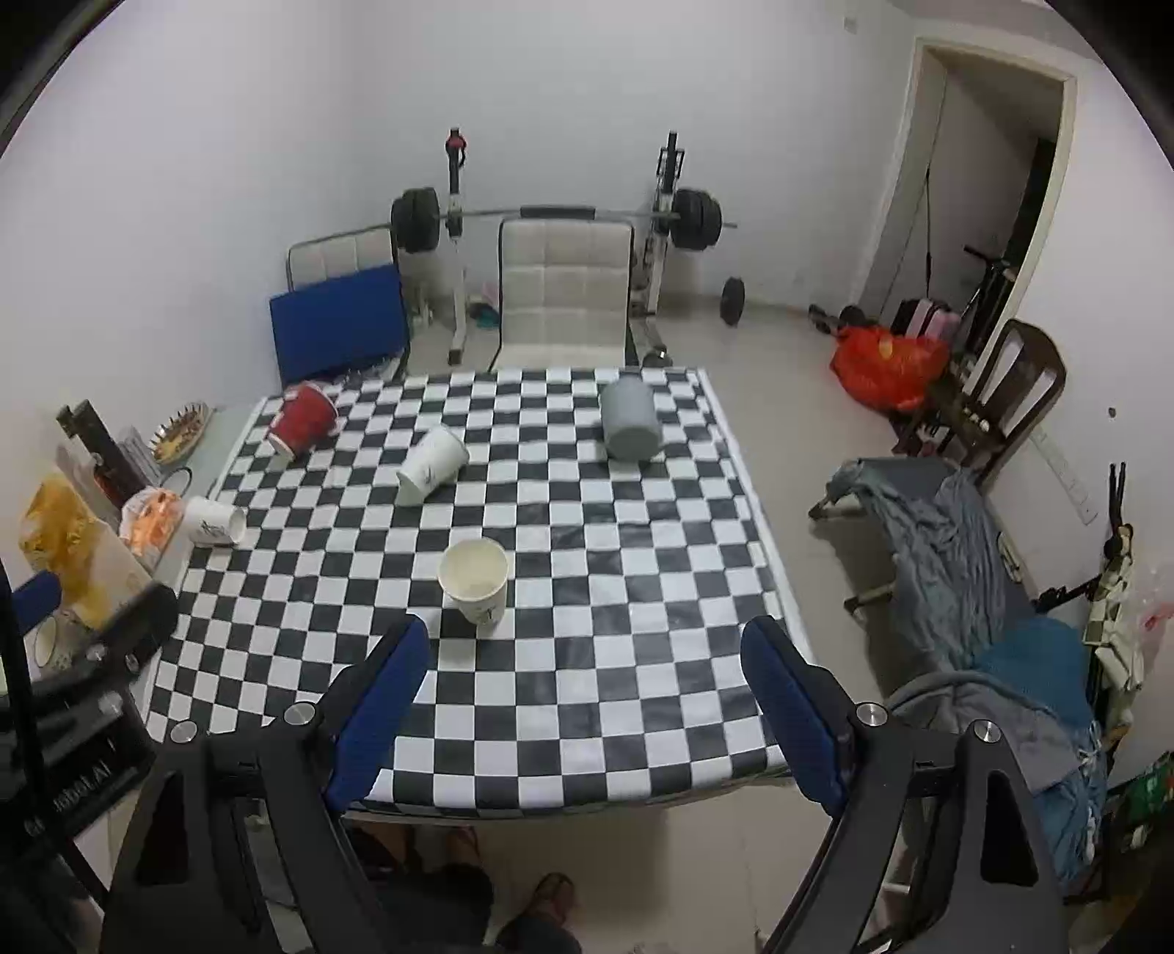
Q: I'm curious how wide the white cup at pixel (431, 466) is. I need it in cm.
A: 6.6
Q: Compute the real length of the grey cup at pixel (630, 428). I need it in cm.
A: 14.2
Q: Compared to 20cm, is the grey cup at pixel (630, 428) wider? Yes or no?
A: No
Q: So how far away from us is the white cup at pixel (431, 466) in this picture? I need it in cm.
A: 58.4
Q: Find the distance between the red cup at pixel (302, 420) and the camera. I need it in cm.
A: 62.6
